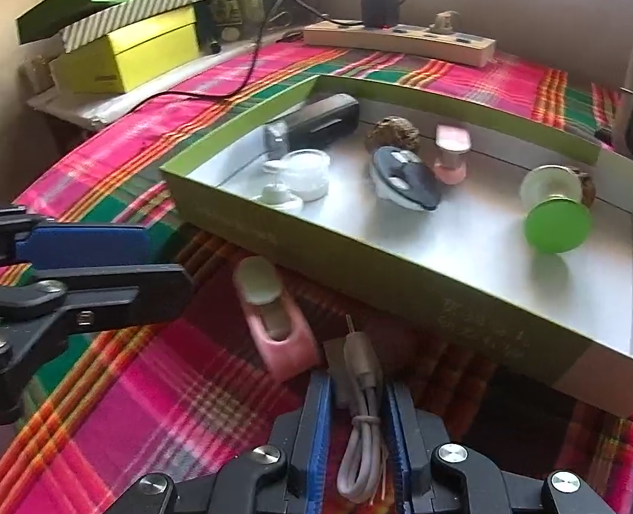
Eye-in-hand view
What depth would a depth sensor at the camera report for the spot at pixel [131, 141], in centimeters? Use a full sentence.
The z-distance from the camera to the spot at pixel [131, 141] is 30.7cm.
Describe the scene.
A shallow green box with a pale interior sits on a table covered with a colourful plaid cloth, holding several small items including a black object, a white round container and a green disc-shaped piece. In front of it are a pink object and a bundled light-coloured cable between the gripper's blue-padded fingers, with another black and blue gripper part at the left. Stacked boxes and a power strip are in the background.
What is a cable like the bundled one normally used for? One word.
Connecting
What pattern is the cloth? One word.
Plaid
